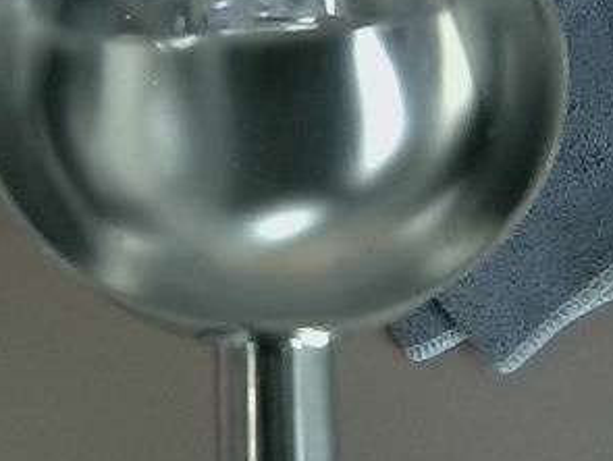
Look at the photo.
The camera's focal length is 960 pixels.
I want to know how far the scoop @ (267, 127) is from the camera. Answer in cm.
14.2
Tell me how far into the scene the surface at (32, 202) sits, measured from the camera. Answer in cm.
14.3
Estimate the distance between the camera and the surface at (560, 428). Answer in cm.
34.3
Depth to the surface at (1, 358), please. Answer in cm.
32.1
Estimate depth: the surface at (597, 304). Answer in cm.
33.2
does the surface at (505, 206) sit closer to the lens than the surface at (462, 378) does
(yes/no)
Yes
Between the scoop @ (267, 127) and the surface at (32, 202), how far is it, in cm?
3.8
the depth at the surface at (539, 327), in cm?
32.7
